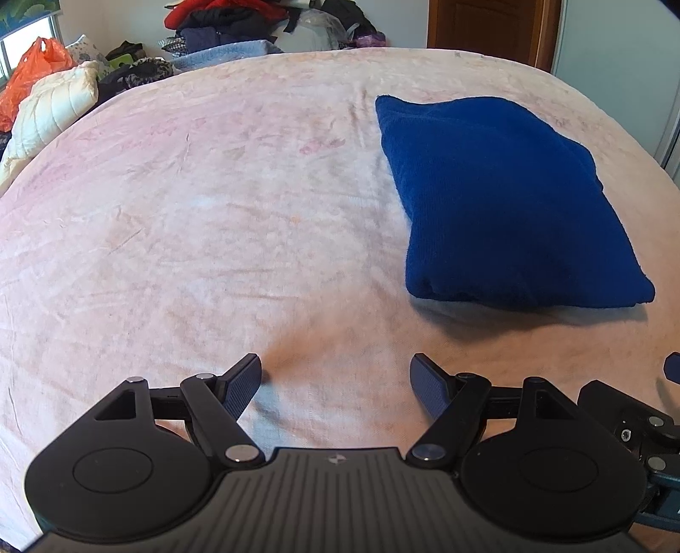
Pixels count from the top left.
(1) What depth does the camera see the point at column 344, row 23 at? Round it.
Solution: Looks like 153 cm.
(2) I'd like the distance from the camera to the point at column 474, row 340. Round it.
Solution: About 17 cm from the camera.
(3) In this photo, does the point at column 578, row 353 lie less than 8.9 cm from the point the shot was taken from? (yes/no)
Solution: No.
